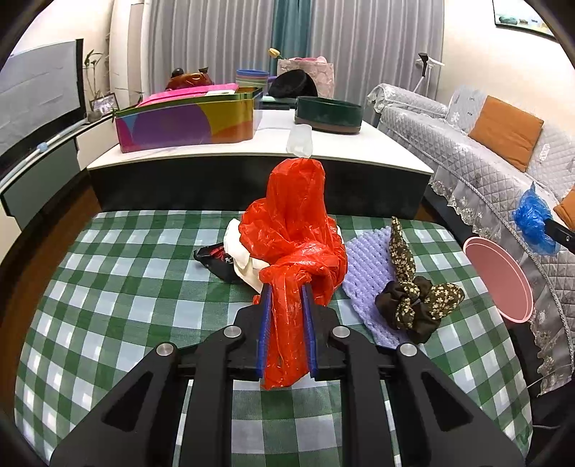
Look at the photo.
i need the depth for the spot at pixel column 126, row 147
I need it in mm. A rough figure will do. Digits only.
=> 277
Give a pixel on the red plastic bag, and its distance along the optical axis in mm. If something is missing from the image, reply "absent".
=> column 294, row 222, 139 millimeters
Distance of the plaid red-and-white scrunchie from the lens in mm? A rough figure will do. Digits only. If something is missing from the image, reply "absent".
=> absent
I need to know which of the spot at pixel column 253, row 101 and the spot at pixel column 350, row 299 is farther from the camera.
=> spot at pixel column 253, row 101
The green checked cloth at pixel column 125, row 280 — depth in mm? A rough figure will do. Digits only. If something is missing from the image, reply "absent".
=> 219
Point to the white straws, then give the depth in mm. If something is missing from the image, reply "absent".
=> absent
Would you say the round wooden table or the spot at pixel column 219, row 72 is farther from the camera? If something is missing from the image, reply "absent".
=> absent
